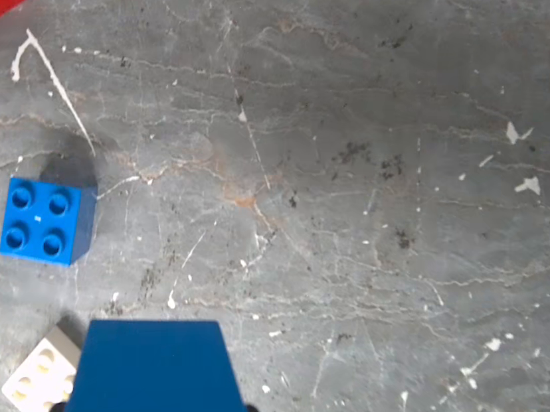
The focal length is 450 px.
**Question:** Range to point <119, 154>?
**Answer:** Close to 8 inches.

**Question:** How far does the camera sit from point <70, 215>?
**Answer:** 7 inches, roughly.

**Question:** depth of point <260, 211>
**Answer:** I'd estimate 9 inches.

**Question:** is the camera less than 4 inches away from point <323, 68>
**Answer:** no

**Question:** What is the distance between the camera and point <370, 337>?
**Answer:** Depth: 9 inches.

